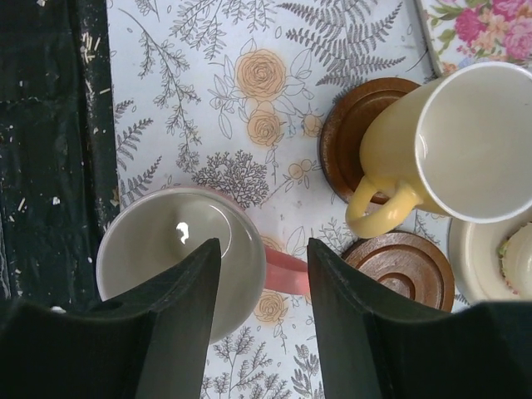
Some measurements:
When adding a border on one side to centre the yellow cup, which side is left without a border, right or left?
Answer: left
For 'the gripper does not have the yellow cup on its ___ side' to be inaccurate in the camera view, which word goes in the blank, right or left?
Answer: right
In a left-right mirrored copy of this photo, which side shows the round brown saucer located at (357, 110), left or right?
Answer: left
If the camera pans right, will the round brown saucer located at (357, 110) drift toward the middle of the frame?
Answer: yes
